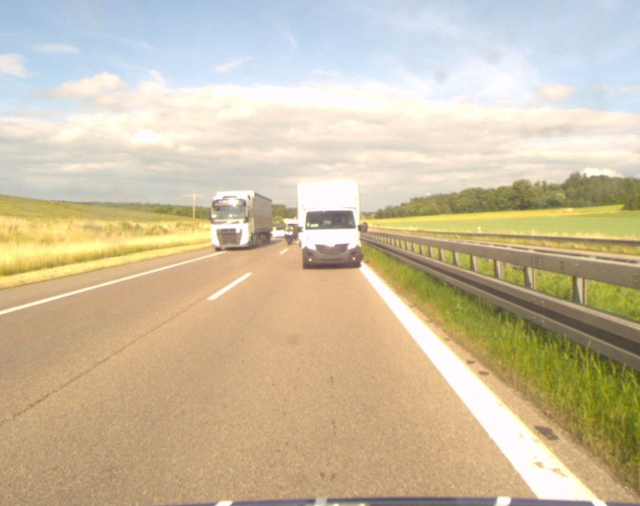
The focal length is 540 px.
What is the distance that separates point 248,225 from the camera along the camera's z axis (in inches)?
1369

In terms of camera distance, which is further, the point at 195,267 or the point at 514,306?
the point at 195,267

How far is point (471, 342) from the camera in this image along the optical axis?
6.81 meters

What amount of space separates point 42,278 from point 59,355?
1284 centimetres

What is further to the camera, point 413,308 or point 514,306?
point 413,308

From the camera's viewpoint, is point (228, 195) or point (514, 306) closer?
point (514, 306)

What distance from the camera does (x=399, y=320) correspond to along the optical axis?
9.24 metres

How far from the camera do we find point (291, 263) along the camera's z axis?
22.9 m

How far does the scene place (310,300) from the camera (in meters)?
11.7

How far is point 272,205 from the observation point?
163 ft

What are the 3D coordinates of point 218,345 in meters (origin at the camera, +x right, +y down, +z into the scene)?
(-1.42, 1.28, 7.70)

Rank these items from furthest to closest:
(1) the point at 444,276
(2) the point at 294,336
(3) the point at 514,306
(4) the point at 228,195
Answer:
1. (4) the point at 228,195
2. (1) the point at 444,276
3. (2) the point at 294,336
4. (3) the point at 514,306

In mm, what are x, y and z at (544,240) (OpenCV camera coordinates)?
(16636, -950, 39940)

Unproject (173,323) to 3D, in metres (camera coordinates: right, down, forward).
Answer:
(-2.54, 1.22, 9.50)

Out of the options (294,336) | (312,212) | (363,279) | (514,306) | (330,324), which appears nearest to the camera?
(514,306)

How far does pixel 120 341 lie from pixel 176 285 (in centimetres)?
765

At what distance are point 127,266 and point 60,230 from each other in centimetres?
2816

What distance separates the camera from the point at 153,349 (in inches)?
297

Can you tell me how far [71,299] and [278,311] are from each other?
19.9ft

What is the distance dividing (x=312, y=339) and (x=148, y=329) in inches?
116

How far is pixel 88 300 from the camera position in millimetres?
13024

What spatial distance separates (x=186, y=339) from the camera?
321 inches

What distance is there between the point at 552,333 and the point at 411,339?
2.66 metres
